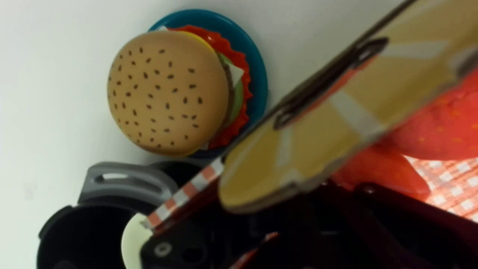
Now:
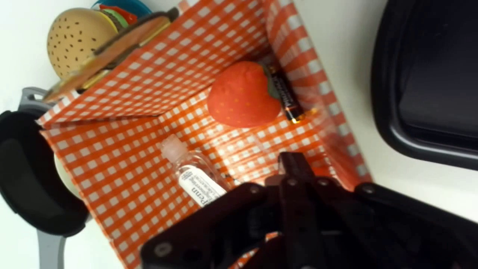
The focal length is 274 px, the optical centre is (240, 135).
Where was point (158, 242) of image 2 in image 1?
on the gripper
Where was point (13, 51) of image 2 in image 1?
[31, 120]
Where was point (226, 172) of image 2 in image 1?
hidden
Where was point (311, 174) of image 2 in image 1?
on the gripper
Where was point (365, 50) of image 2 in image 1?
out of view
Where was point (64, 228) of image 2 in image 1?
out of view
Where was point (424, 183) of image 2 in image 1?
out of view
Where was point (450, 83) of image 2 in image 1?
out of view
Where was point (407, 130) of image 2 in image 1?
out of view
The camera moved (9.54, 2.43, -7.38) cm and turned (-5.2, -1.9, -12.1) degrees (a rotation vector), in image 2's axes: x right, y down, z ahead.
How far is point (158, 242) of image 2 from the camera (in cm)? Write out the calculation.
Same point in image 1: it moves with the camera, so can't triangulate
Estimated depth ≈ 8.9 cm
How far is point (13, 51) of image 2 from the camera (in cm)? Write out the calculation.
Same point in image 1: (31, 120)
Lens distortion: small
Without the rotation = (31, 120) rotated by (5.2, 1.9, 12.1) degrees = (52, 53)
Parallax in x = 52 − 13 = 39 px
Pixels from centre = 52 − 240 = -188 px
Depth = (focal length × move right − pixels from centre × move ahead) ÷ parallax = (274 × 9.54 − (-188) × (-7.38)) ÷ 39 = (2613.96 − 1387.44) ÷ 39 = 1226.52 ÷ 39 = 31.4 cm
